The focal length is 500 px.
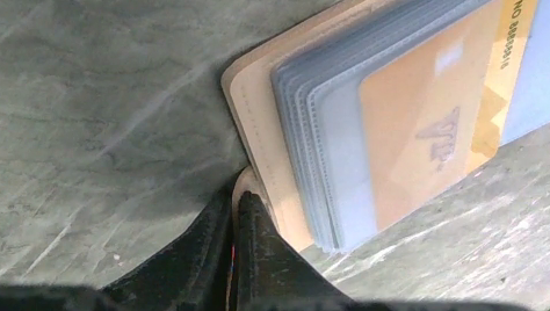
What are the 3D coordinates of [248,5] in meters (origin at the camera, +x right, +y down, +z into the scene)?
(-0.005, -0.031, 0.103)

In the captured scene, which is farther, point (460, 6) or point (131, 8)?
point (460, 6)

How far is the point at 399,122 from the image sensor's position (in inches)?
5.29

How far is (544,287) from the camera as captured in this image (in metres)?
0.581

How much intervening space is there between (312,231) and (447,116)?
5.7 centimetres

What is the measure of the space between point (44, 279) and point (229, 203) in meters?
0.057

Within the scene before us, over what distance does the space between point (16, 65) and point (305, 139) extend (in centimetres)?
6.6

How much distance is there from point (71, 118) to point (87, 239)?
45 millimetres

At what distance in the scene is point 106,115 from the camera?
0.106 m

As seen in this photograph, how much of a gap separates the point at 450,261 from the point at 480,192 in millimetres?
83

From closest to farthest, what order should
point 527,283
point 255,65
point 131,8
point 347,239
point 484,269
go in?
1. point 131,8
2. point 255,65
3. point 347,239
4. point 484,269
5. point 527,283

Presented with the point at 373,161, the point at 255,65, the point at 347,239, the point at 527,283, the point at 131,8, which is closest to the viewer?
the point at 131,8

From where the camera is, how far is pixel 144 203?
13.4cm

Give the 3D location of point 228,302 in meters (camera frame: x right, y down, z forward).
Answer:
(-0.010, 0.030, 0.103)

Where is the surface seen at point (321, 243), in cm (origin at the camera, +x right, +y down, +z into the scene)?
(1.6, 3.0, 17.3)

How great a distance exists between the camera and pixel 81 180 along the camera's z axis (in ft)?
0.384

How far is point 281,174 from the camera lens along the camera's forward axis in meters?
0.142

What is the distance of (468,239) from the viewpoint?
298 millimetres

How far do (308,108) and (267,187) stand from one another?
37 mm

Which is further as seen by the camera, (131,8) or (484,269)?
(484,269)

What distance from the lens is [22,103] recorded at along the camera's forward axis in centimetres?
9.5

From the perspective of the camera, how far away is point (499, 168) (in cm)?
23.8

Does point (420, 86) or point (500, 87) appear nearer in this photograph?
point (420, 86)
